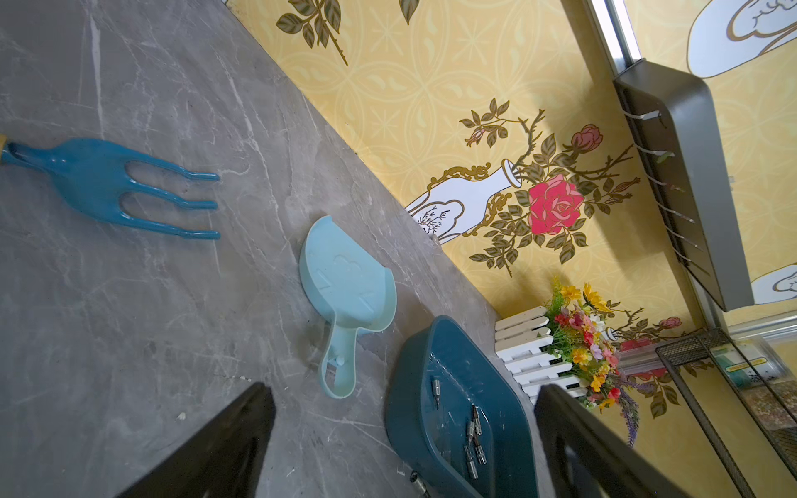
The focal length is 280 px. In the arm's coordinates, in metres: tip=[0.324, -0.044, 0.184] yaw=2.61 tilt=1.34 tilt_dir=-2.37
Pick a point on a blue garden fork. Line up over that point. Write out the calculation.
Blue garden fork: at (84, 164)
Spot straight below the gripper: (198, 456)
Gap right in the picture ≈ -0.147 m
Gap up in the picture ≈ 0.143 m
Picture right, in the arm's axes = (cos(yaw), sin(yaw)) = (cos(2.61), sin(2.61)) = (-0.862, 0.507)
Picture up, in the arm's axes = (-sin(yaw), cos(yaw)) = (-0.507, -0.862)
Move = gap right × picture right + gap up × picture up = -0.147 × (-0.862, 0.507) + 0.143 × (-0.507, -0.862) = (0.054, -0.198) m
New position = tip + move = (0.324, -0.044) + (0.054, -0.198) = (0.378, -0.242) m
Length of the move = √(0.054² + (-0.198)²) = 0.205 m
Lined up to begin with (within 0.02 m)? 0.205 ≥ 0.02, so no
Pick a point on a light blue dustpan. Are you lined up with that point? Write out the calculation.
Light blue dustpan: at (350, 286)
Spot straight below the gripper: (198, 456)
Gap right in the picture ≈ 0.100 m
Gap up in the picture ≈ 0.176 m
Picture right, in the arm's axes = (cos(yaw), sin(yaw)) = (cos(2.61), sin(2.61)) = (-0.862, 0.507)
Picture up, in the arm's axes = (-sin(yaw), cos(yaw)) = (-0.507, -0.862)
Move = gap right × picture right + gap up × picture up = 0.100 × (-0.862, 0.507) + 0.176 × (-0.507, -0.862) = (-0.175, -0.101) m
New position = tip + move = (0.324, -0.044) + (-0.175, -0.101) = (0.149, -0.145) m
Length of the move = √((-0.175)² + (-0.101)²) = 0.202 m
Lined up (within 0.02 m)? 0.202 ≥ 0.02, so no
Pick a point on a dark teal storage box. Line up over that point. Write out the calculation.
Dark teal storage box: at (441, 355)
Spot straight below the gripper: (198, 456)
Gap right in the picture ≈ 0.270 m
Gap up in the picture ≈ 0.138 m
Picture right, in the arm's axes = (cos(yaw), sin(yaw)) = (cos(2.61), sin(2.61)) = (-0.862, 0.507)
Picture up, in the arm's axes = (-sin(yaw), cos(yaw)) = (-0.507, -0.862)
Move = gap right × picture right + gap up × picture up = 0.270 × (-0.862, 0.507) + 0.138 × (-0.507, -0.862) = (-0.303, 0.018) m
New position = tip + move = (0.324, -0.044) + (-0.303, 0.018) = (0.021, -0.026) m
Length of the move = √((-0.303)² + 0.018²) = 0.304 m
Lined up to begin with (within 0.02 m)? 0.304 ≥ 0.02, so no
